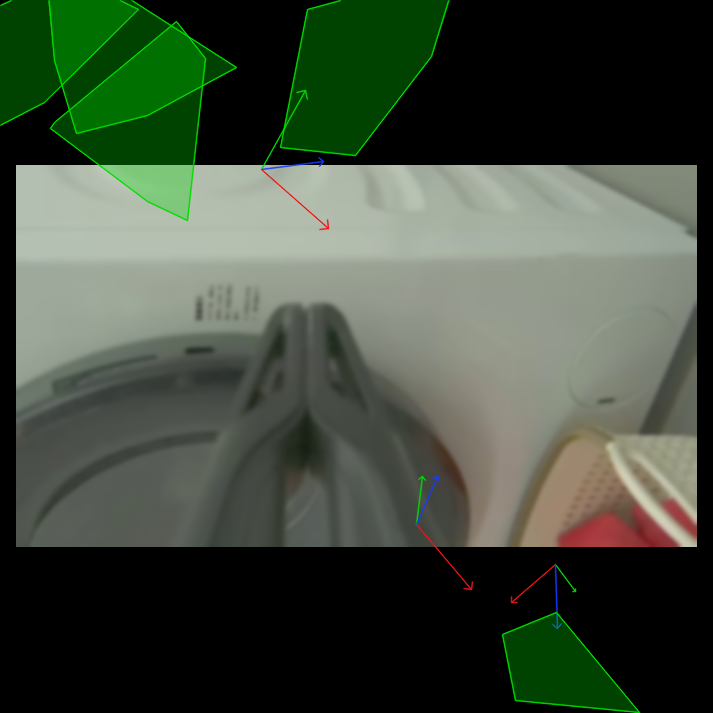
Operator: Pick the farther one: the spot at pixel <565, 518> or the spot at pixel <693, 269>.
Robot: the spot at pixel <565, 518>
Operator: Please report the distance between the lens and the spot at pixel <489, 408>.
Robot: 19.0 in
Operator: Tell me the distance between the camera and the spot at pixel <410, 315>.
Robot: 15.9 in
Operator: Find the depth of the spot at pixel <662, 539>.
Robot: 19.6 in
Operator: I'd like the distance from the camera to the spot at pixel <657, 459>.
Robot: 17.5 in
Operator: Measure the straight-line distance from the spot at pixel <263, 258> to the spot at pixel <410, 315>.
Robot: 4.3 in
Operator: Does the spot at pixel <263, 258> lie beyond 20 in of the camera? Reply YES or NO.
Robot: NO
